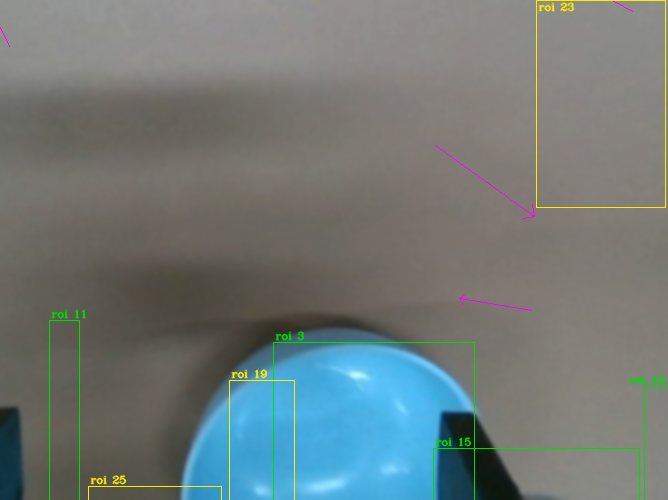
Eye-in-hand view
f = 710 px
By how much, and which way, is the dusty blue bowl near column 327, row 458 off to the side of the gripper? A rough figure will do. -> right by 0.03 m
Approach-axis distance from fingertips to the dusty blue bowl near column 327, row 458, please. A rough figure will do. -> about 0.18 m
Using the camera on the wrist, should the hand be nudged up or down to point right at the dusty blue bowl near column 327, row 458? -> down
